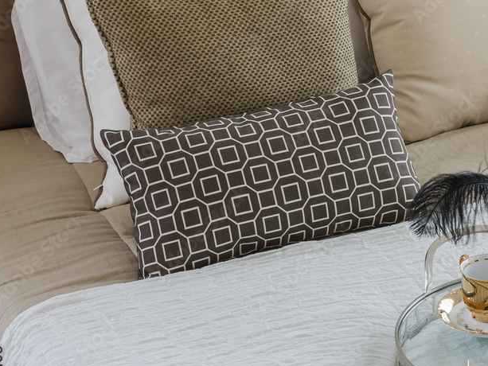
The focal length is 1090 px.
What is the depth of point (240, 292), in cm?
172.4
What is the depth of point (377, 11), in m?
2.281
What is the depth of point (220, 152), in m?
1.825
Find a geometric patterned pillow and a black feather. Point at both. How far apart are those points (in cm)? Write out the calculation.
Geometric patterned pillow: at (263, 177), depth: about 183.4 cm
Black feather: at (476, 205), depth: about 142.6 cm
Difference in the image plane: about 32.9 cm
Depth difference = 183.4 - 142.6 = 40.8 cm
Total distance = sqrt(difference in the image plane^2 + depth difference^2) = sqrt(32.9^2 + 40.8^2) = 52.4 cm
